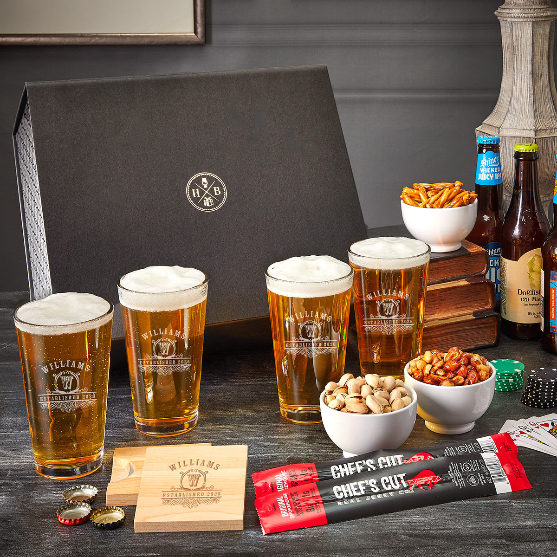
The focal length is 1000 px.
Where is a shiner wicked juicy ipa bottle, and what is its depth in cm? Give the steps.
Pixel: (489, 207)
Opposite edges: (486, 135), (496, 311)
Size in pixels = √((496 - 486)² + (311 - 135)²) = 176 px
Physical size ≈ 21.4 cm
Depth = focal length · physical size / size in pixels = 1000 · 21.4 / 176 = 121.6 cm
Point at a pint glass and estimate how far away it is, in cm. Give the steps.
Pixel: (66, 379)
Opposite edges: (64, 294), (67, 478)
Size in pixels = √((67 - 64)² + (478 - 294)²) = 184 px
Physical size ≈ 16.7 cm
Depth = focal length · physical size / size in pixels = 1000 · 16.7 / 184 = 90.8 cm
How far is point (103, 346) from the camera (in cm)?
92.2
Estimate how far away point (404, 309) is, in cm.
103.0
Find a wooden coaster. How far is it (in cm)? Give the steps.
Pixel: (191, 488)
Opposite edges: (137, 501), (245, 476)
Size in pixels = √((245 - 137)² + (501 - 476)²) = 111 px
Physical size ≈ 9.8 cm
Depth = focal length · physical size / size in pixels = 1000 · 9.8 / 111 = 88.3 cm
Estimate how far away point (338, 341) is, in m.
0.983
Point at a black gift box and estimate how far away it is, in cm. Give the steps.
Pixel: (183, 183)
Opposite edges: (19, 186), (353, 180)
Size in pixels = √((353 - 19)² + (186 - 180)²) = 334 px
Physical size ≈ 38.0 cm
Depth = focal length · physical size / size in pixels = 1000 · 38.0 / 334 = 113.8 cm
